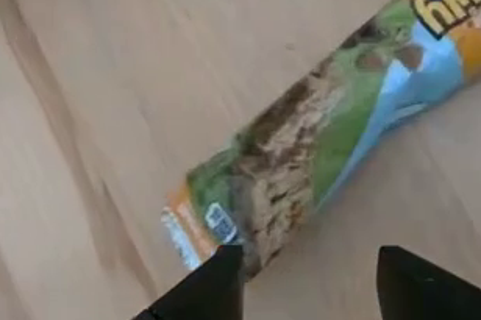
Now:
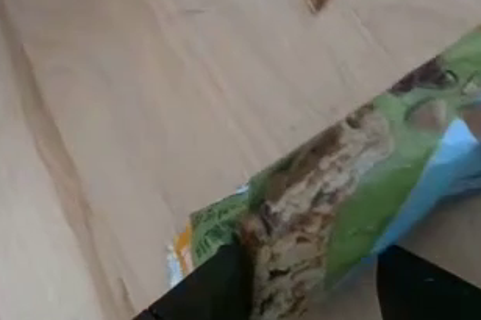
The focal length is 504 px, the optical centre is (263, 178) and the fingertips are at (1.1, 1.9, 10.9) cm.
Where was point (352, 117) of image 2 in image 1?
[315, 70]
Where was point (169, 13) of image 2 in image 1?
out of view
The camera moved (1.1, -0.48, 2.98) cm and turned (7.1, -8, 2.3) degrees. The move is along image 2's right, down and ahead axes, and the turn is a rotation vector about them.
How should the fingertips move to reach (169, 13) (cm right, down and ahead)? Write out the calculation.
Match in image 1: out of view, so can't triangulate
Estimated depth ≈ 14.8 cm
Right of the camera = (x - centre x) · depth / focal length = (169 - 263) · 14.8 / 504 = -2.8 cm
Down from the camera = (y - centre y) · depth / focal length = (13 - 178) · 14.8 / 504 = -4.8 cm
From the fingertips = (right, down, depth) - fingertips = (-2.8, -4.8, 14.8) - (1.1, 1.9, 10.9) = (-3.9, -6.7, 3.9) cm
Is that point where the fingertips would close? no
